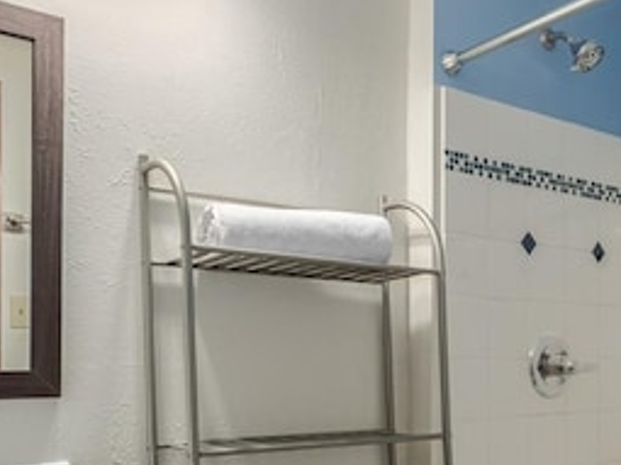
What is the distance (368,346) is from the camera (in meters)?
1.94

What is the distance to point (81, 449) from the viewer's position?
149 cm

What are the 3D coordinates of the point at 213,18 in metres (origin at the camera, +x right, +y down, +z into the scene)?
(-0.21, -0.46, 1.80)

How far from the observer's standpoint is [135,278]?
1.61 meters

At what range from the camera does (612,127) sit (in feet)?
8.05

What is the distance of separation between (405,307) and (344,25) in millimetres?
706

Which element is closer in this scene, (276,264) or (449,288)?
(276,264)

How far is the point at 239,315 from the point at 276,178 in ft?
1.08

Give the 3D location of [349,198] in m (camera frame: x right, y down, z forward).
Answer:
(0.10, -0.08, 1.96)

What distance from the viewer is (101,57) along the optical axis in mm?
1647

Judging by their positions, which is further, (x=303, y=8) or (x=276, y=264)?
(x=303, y=8)

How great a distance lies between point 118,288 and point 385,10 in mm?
1016

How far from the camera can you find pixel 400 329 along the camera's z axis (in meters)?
1.99

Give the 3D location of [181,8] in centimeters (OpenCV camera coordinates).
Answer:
(-27, -46, 176)

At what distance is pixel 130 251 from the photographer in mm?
1609

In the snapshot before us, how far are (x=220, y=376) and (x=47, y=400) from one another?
0.37 metres

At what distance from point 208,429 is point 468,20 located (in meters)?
1.24

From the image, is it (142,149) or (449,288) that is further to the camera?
(449,288)

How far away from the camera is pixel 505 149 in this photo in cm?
213

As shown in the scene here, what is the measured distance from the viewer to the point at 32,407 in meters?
1.46

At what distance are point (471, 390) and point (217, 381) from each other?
0.68 metres
